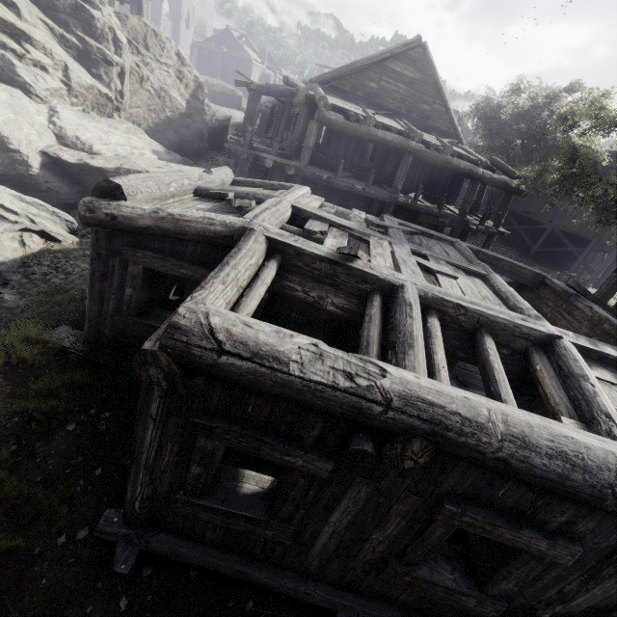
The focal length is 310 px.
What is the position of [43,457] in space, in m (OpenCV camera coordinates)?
(-3.56, 2.00, 4.15)

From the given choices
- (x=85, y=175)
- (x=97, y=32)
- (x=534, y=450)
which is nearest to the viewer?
(x=534, y=450)

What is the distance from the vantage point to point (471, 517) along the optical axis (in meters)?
2.73

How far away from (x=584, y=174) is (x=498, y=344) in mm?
14661

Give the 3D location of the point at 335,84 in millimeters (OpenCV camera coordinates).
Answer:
(1207, -10206, 14047)

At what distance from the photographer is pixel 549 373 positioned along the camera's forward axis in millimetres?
3914

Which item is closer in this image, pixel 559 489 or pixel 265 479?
pixel 559 489

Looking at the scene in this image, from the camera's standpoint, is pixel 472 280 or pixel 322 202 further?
pixel 322 202

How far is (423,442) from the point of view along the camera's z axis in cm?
244

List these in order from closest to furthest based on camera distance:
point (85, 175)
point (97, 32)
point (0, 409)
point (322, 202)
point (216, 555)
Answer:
point (216, 555) → point (0, 409) → point (322, 202) → point (85, 175) → point (97, 32)

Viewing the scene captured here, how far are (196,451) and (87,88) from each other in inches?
583

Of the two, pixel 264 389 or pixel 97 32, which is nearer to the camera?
pixel 264 389

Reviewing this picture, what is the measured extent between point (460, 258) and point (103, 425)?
295 inches

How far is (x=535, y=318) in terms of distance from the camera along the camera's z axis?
4566mm

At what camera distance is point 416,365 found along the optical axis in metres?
3.04

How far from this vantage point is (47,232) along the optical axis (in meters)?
7.93

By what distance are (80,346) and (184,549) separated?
392 cm

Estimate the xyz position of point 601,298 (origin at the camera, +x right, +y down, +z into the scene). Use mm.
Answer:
(8869, -307, 9352)

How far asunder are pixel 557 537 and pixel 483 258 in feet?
22.7

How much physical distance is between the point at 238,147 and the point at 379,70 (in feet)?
25.4

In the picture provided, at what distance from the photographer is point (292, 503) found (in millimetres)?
3062

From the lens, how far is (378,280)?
13.8 ft

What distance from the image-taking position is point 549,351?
417 cm
